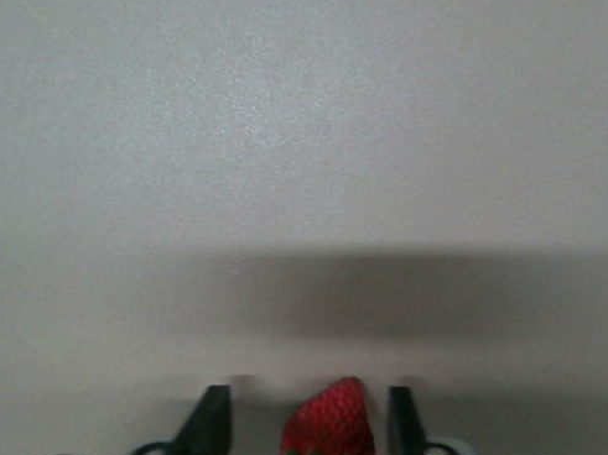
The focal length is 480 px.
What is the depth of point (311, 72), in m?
0.161
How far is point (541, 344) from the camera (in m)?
0.168
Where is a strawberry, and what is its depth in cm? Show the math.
Pixel: (326, 445)
Edge pixels: (280, 442), (374, 442)
Apparent size = 374 - 280 = 94 px
Actual size ≈ 3.0 cm
Distance from the camera = focal length * actual size / apparent size = 480 * 3.0 / 94 = 15.3 cm
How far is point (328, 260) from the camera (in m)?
0.166
